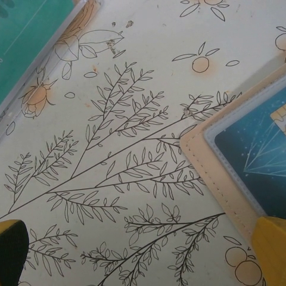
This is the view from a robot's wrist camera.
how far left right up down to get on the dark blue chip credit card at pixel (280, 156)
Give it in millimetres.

56 mm right, 27 mm up

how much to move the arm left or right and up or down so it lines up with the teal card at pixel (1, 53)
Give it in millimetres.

70 mm left, 62 mm up

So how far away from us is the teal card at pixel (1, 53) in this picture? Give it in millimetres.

117 mm

